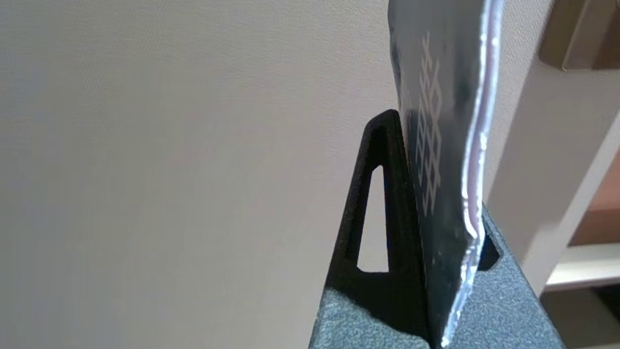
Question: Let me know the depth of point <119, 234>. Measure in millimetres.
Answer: 331 mm

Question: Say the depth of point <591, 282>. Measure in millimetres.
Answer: 635 mm

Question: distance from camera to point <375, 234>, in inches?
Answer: 14.1 in

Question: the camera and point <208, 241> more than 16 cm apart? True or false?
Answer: true

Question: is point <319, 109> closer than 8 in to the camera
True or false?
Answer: false

